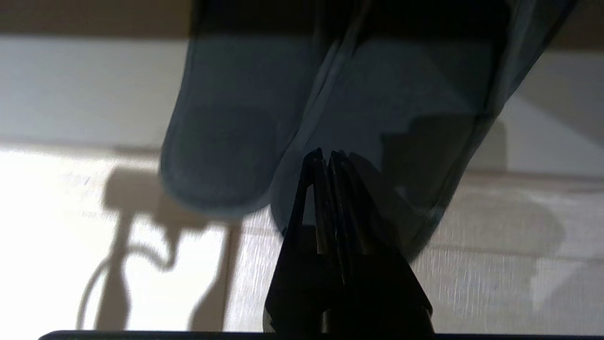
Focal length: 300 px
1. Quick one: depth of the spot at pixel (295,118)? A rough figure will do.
15 centimeters.
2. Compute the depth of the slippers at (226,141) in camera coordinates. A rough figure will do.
16 centimeters.
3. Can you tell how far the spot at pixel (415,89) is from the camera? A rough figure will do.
16 centimeters.
